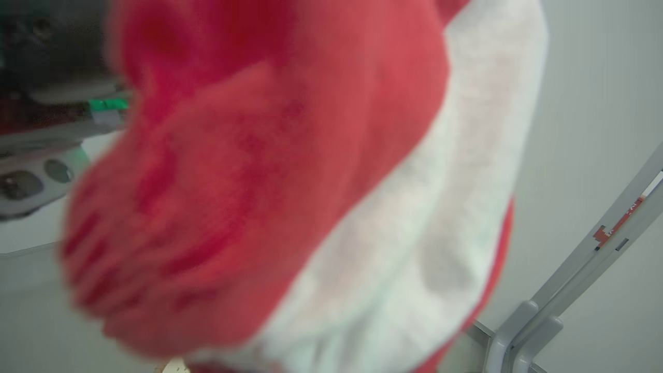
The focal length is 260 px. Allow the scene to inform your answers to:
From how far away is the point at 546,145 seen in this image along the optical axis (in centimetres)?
59.7

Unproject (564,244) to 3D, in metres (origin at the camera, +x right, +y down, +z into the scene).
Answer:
(0.582, 0.148, 0.606)

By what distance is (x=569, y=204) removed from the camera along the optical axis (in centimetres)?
59.0

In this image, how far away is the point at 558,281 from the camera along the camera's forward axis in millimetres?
622

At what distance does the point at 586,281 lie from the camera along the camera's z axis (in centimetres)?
58.7

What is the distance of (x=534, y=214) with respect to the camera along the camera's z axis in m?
0.634

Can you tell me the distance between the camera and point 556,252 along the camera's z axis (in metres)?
0.619

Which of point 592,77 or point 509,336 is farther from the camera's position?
point 509,336

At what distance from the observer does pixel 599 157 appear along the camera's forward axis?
0.544m

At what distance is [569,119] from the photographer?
1.852 ft

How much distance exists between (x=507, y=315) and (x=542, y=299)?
0.337ft

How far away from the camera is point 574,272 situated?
0.600 m

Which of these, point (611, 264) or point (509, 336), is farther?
point (509, 336)

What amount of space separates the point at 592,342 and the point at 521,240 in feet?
0.973

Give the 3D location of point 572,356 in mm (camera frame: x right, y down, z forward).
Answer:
(631, 447, 617)

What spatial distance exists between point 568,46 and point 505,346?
31.29 inches

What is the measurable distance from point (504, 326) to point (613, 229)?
1.228 feet

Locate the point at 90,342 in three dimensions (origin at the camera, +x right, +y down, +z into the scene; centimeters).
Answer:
(-47.2, 30.9, 46.8)

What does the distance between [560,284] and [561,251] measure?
0.289ft

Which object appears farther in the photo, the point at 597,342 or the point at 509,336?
the point at 509,336

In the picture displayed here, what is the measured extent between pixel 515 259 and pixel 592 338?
25.1 cm
